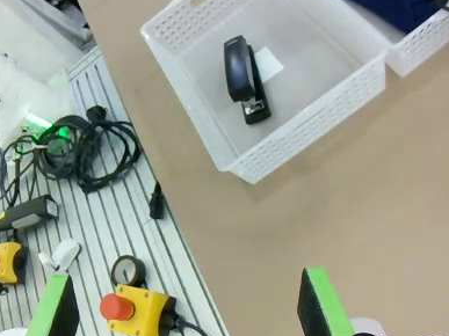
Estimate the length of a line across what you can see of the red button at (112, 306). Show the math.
True span ≈ 4.8 cm
Opposite edges: (100, 306), (134, 306)
Apparent span = 134 - 100 = 34 px
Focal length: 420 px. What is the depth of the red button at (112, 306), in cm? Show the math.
Distance from the camera = focal length * true span / apparent span = 420 * 4.8 / 34 = 59.3 cm
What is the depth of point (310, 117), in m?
0.411
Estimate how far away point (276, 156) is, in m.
0.451
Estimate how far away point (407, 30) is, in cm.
43.3
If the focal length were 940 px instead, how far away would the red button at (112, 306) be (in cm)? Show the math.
Distance from the camera = focal length * true span / apparent span = 940 * 4.8 / 34 = 132.7 cm
